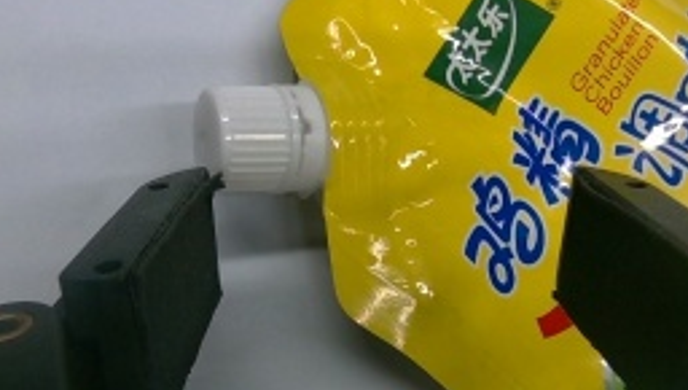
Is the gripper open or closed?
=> The gripper is open, with a wide gap between its two black jaws.
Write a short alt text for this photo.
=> Robot gripper over a yellow seasoning pouch
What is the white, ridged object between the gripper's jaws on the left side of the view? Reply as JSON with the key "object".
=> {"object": "screw cap"}
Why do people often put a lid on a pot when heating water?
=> A lid keeps heat and steam in, so the water boils faster.
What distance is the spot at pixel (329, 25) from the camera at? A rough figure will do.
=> 134 millimetres
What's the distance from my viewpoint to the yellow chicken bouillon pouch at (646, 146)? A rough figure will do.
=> 137 millimetres
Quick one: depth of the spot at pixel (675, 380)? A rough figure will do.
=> 73 millimetres
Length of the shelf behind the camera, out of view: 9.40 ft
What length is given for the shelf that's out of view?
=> The shelf's length is given as 9.40 ft.
